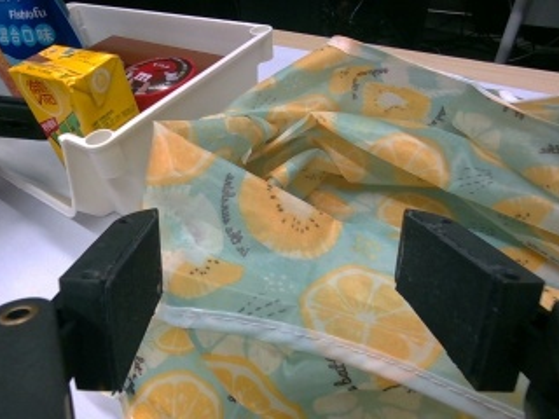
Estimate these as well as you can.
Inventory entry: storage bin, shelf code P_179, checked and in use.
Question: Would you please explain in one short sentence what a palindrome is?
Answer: A palindrome is a word or phrase that reads the same forwards and backwards.

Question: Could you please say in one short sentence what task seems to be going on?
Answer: The gripper seems to be about to handle or fold a fruit-patterned cloth.

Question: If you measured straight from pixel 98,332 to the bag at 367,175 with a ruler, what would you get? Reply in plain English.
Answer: The distance is about 0.215 m.

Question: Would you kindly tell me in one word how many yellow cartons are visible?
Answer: One

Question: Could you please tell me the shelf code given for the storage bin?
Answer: P_179

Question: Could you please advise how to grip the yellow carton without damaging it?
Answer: Gently, without squeezing it

